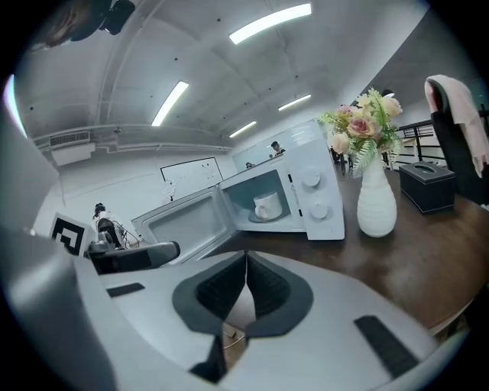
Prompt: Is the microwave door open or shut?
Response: The microwave door is open.

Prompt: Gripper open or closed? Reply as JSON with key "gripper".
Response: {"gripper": "closed"}

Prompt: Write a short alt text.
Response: A gripper's view of a white microwave with a cup inside, next to a white vase of flowers on a dark brown table.

Prompt: narrower than 2 inches, the cup located at [266, 204]?
Response: no

